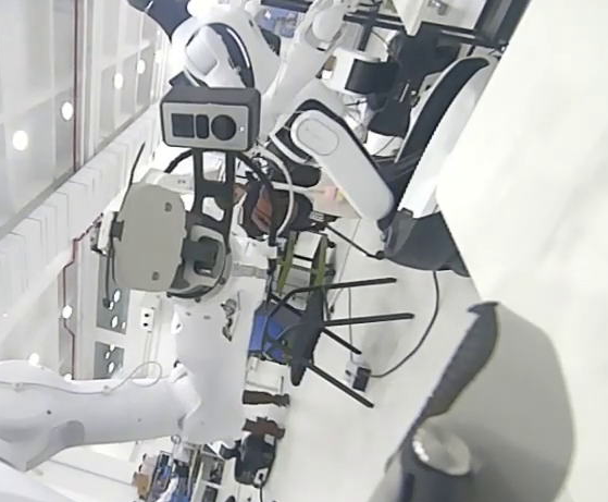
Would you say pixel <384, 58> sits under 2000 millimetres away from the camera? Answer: No
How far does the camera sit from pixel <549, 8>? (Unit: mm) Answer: 504 millimetres
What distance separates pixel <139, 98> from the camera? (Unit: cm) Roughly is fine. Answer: 640 centimetres
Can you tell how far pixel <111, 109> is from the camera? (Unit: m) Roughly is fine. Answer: 6.15 metres
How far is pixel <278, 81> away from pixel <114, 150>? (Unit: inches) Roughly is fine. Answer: 203 inches
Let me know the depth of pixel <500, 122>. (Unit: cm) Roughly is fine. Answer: 53 centimetres
